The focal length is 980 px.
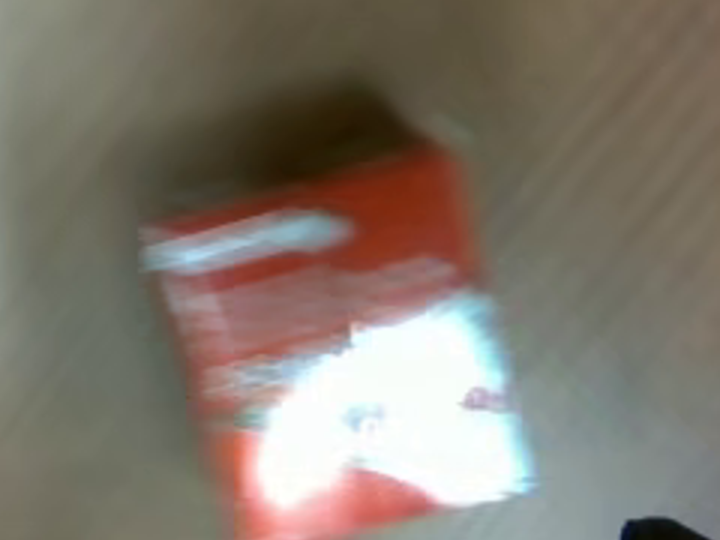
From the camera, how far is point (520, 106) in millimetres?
257

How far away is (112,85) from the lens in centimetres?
23.1

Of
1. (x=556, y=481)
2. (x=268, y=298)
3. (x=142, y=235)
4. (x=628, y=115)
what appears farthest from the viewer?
(x=556, y=481)

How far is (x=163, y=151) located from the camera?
0.238 meters

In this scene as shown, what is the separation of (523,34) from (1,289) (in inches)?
5.71

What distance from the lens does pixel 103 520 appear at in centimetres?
25.9

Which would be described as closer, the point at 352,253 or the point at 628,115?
the point at 352,253

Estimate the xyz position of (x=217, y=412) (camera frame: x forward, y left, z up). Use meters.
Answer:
(0.225, 0.033, -0.033)

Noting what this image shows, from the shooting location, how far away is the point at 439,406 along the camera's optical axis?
0.775 feet

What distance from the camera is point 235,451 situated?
0.228 meters

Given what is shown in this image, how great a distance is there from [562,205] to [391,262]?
0.062 m

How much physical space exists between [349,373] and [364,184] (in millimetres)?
43

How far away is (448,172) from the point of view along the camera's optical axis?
0.738ft

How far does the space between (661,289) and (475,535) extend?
0.271 feet

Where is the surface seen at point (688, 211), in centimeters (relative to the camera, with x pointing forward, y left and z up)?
(27.5, -8.2, 1.6)

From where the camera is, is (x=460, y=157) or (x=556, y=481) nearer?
(x=460, y=157)

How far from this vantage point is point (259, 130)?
24.3 centimetres

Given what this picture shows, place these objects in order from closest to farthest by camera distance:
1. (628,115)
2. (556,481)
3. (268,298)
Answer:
(268,298), (628,115), (556,481)

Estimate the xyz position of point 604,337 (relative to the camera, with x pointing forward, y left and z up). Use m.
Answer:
(0.279, -0.062, -0.017)

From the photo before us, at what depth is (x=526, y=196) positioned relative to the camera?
26.4cm

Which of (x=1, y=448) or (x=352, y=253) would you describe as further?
(x=1, y=448)

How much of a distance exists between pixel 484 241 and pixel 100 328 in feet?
0.332

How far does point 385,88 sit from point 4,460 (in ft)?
0.453
